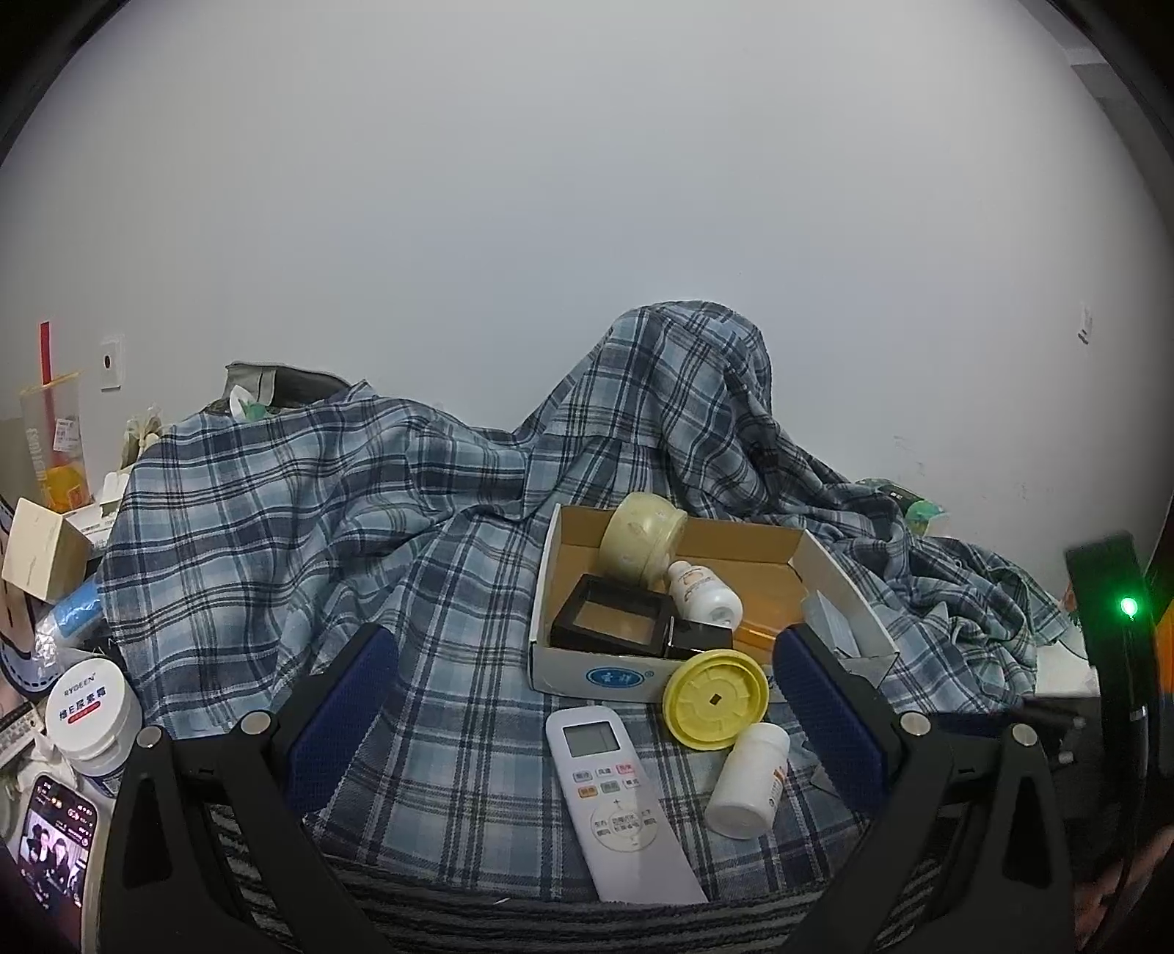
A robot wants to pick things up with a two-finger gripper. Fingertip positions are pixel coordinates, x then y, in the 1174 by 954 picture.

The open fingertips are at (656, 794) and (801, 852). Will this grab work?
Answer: Yes

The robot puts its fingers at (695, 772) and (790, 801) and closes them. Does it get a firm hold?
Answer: Yes

